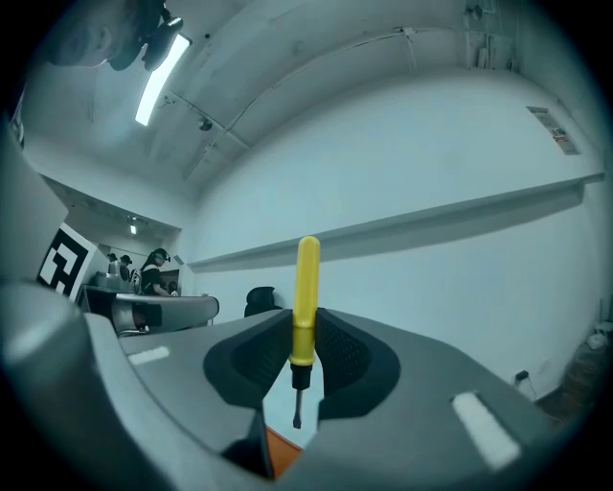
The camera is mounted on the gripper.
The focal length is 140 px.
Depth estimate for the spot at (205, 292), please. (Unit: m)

Estimated at 1.76 m.

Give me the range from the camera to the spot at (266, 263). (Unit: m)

It's about 1.27 m away.

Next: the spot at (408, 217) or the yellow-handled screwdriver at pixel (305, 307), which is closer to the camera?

Pretty sure it's the yellow-handled screwdriver at pixel (305, 307).

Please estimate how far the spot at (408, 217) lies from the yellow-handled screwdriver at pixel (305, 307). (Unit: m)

My estimate is 0.84 m.

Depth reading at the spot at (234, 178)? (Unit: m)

Its depth is about 1.81 m.

